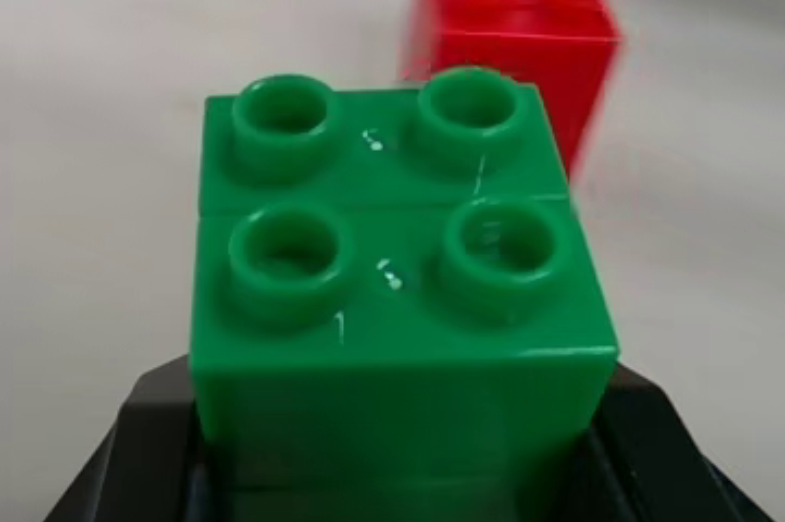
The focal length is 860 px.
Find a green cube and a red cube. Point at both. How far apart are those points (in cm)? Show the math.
Green cube: at (405, 336), depth ≈ 6.8 cm
Red cube: at (516, 9), depth ≈ 13.8 cm
Offset across the image ≈ 5.9 cm
Depth offset = 13.8 - 6.8 = 7.0 cm
Distance = √(offset across the image² + depth offset²) = √(5.9² + 7.0²) = 9.2 cm
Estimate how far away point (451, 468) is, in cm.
7.5
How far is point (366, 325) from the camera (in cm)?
6.8
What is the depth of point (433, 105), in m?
0.080
